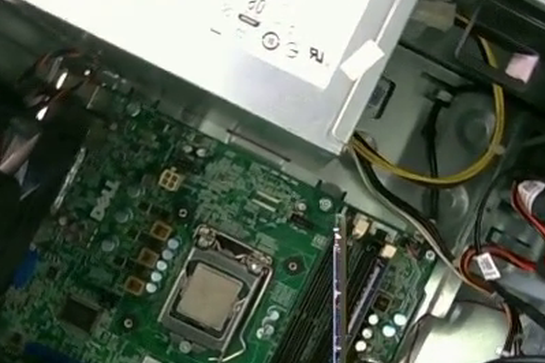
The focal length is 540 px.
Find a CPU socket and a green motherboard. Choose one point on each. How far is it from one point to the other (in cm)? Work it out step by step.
CPU socket: pixel (221, 281), depth: about 32.5 cm
Green motherboard: pixel (174, 265), depth: about 32.9 cm
Gap across the image: about 3.1 cm
Depth gap = 32.9 - 32.5 = 0.4 cm
Distance = sqrt(gap across the image^2 + depth gap^2) = sqrt(3.1^2 + 0.4^2) = 3.1 cm
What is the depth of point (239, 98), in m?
0.194
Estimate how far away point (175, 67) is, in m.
0.193
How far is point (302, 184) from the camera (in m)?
0.335
